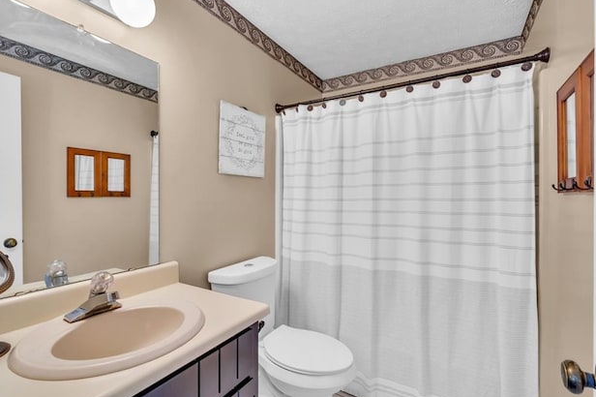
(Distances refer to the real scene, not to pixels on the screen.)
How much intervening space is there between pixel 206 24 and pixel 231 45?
0.65ft

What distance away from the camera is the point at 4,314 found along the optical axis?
0.83 metres

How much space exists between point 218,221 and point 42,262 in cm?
81

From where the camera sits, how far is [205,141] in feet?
5.08

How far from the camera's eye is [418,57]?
2.31 meters

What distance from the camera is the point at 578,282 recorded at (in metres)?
0.99

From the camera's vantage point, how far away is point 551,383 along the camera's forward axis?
1.29 m

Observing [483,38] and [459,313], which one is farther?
[483,38]

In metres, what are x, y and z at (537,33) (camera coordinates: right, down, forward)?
(1.34, -0.92, 1.58)

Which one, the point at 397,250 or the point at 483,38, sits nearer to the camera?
the point at 397,250

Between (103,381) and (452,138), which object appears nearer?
(103,381)

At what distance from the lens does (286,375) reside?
4.38 ft

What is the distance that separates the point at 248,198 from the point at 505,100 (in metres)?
1.54

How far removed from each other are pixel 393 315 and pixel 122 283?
4.78 feet

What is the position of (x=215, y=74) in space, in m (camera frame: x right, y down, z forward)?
(-0.48, -0.72, 1.61)

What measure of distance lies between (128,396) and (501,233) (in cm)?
164

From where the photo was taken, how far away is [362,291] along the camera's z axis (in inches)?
70.2

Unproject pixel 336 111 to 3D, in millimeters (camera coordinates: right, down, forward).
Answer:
(256, -582, 1884)

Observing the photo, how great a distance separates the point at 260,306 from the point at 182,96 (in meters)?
1.09

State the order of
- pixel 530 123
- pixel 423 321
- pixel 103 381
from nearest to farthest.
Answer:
1. pixel 103 381
2. pixel 530 123
3. pixel 423 321

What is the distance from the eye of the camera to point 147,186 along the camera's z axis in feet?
4.15

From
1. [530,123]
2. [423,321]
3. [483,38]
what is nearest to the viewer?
[530,123]

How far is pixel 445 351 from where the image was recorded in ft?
5.17
